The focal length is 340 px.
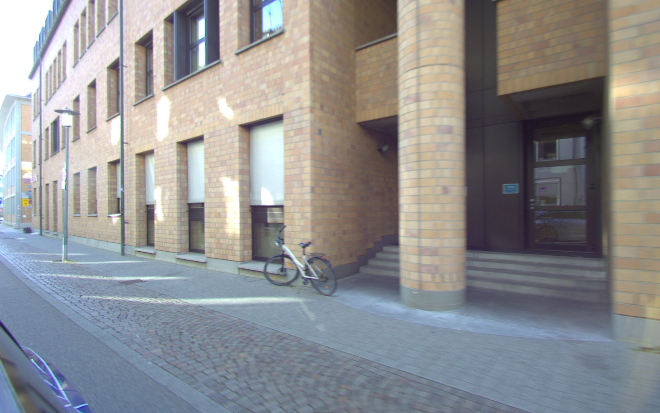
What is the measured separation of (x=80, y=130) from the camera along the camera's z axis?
55.1 ft

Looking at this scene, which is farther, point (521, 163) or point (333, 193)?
point (521, 163)

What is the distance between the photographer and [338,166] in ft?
24.1

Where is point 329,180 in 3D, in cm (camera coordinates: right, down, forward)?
(9, -50, 708)

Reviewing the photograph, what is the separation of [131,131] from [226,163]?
607 cm

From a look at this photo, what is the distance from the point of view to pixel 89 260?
11530mm

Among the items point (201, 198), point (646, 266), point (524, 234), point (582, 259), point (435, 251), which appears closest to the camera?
point (646, 266)

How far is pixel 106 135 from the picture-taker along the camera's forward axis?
14.0m

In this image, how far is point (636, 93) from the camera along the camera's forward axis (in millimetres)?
3722

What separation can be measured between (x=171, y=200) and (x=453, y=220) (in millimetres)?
8122

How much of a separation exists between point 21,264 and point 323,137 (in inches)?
419

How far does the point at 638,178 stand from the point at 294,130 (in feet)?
17.0

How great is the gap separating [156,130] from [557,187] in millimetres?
12608

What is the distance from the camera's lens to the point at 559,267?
623 centimetres

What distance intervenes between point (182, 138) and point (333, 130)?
4838 millimetres

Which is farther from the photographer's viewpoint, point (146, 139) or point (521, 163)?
point (146, 139)

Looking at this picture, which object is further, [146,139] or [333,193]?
[146,139]

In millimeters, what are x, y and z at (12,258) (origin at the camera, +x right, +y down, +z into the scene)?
(-10761, 1793, 11811)

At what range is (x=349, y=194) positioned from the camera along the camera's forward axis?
7.61m

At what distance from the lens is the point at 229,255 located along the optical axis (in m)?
8.21

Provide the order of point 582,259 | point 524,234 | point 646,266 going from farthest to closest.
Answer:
1. point 524,234
2. point 582,259
3. point 646,266

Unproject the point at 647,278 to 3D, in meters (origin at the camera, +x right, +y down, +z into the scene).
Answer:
(3.43, 0.76, 3.65)

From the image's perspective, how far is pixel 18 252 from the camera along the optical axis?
46.5 ft
